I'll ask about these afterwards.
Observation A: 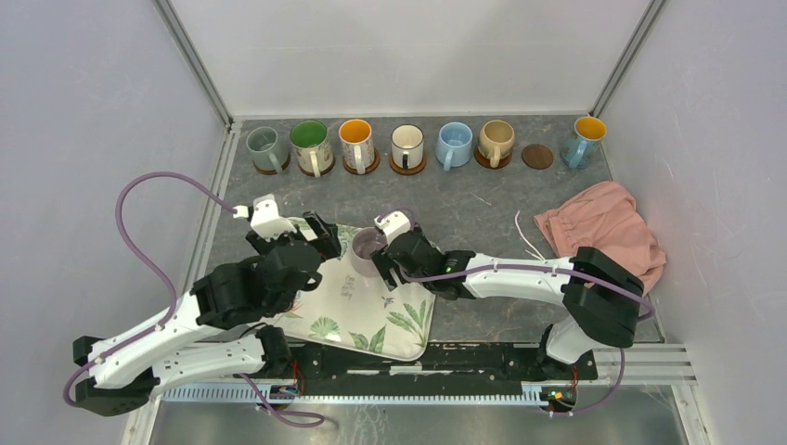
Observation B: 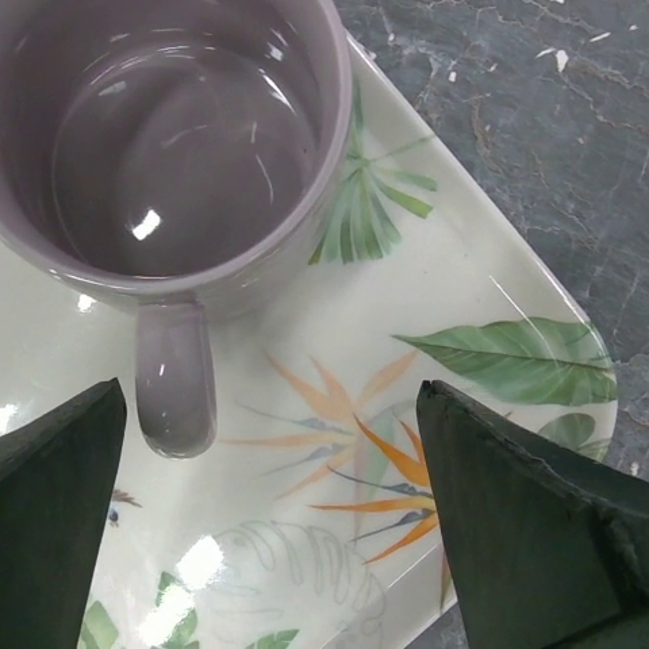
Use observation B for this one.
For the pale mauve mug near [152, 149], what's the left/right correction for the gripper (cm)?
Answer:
3.9 left
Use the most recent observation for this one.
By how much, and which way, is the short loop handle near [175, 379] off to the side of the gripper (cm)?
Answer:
2.2 left
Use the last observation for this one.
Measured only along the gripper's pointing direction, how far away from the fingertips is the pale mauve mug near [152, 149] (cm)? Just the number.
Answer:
8.5
